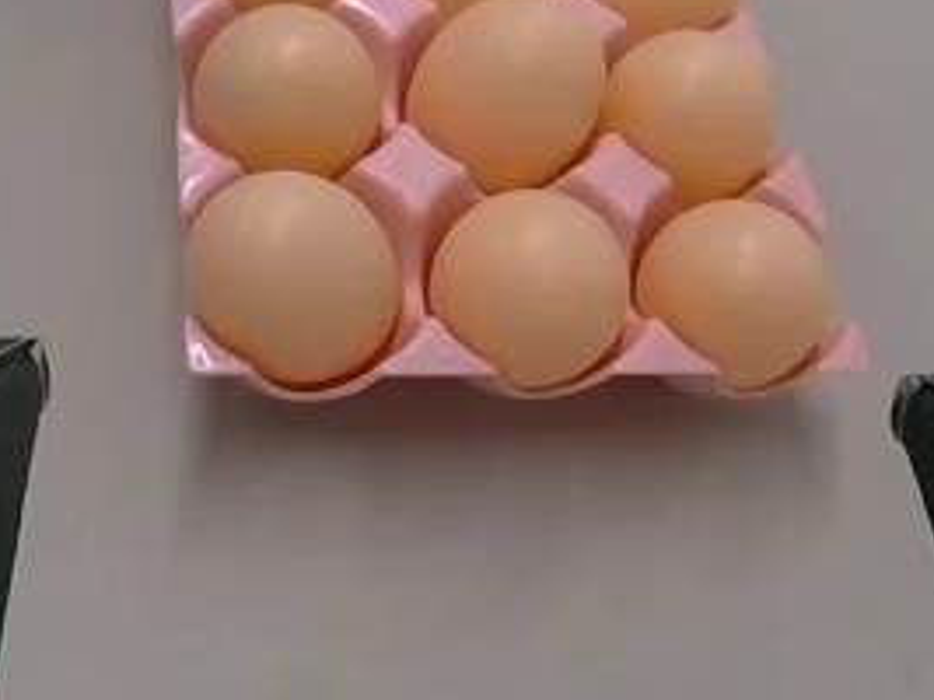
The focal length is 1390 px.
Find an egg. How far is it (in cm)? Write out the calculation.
Pixel: (288, 264)
Edges: (202, 208), (386, 342)
Apparent size = sqrt((386 - 202)^2 + (342 - 208)^2) = 228 px
Physical size ≈ 4.3 cm
Depth = focal length * physical size / apparent size = 1390 * 4.3 / 228 = 26.2 cm
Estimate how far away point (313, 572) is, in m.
0.255
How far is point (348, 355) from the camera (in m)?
0.256
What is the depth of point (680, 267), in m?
0.277
